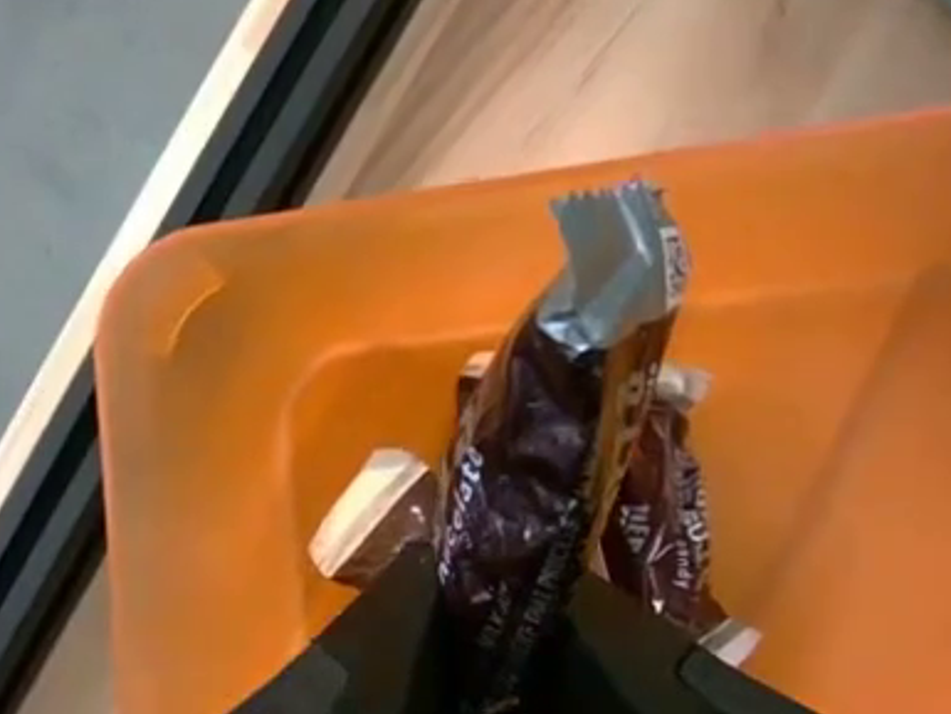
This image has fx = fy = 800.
Prompt: Give the straight-line distance between the orange bin at (x=230, y=354) and the tool tip. I need it in inches.
Response: 3.3 inches

Prompt: fingertips to the dark brown candy bar at (x=537, y=465) under 1 inch?
Response: No

